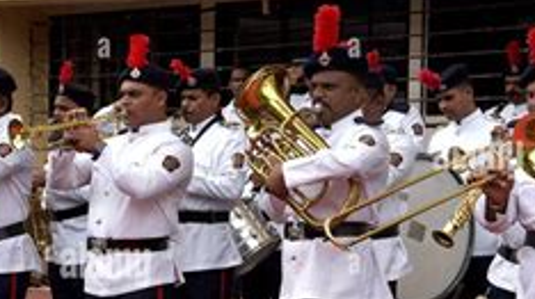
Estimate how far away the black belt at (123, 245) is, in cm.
813.3
